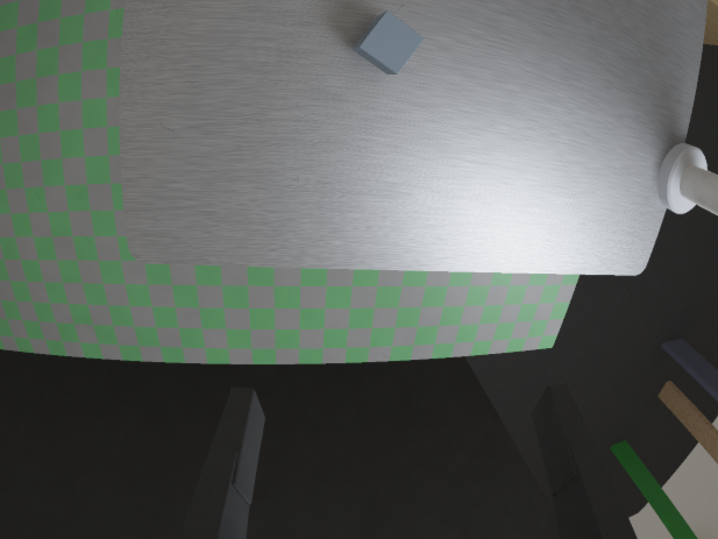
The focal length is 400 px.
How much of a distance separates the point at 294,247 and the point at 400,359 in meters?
0.178

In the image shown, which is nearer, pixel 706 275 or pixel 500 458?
pixel 500 458

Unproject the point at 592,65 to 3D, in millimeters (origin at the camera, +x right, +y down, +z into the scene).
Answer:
(228, -201, 314)

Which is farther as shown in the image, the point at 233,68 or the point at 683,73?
the point at 683,73

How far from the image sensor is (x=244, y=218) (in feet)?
1.102

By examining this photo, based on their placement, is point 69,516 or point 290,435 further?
point 290,435

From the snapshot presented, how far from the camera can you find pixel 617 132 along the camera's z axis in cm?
35.1

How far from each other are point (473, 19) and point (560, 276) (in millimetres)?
295

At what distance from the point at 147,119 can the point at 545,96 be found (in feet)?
1.151

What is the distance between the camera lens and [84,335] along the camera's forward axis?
1.181ft

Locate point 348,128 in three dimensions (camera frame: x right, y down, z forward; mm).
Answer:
(-9, -115, 315)

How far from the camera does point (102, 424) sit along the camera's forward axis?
1.668 ft

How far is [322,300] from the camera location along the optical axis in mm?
387

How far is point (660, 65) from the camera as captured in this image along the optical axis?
1.050ft

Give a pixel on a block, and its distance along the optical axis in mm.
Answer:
[388, 43], 257 mm

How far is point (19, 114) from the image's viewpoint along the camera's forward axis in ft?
0.821

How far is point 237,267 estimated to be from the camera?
0.356 metres

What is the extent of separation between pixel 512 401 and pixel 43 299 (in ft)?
6.811
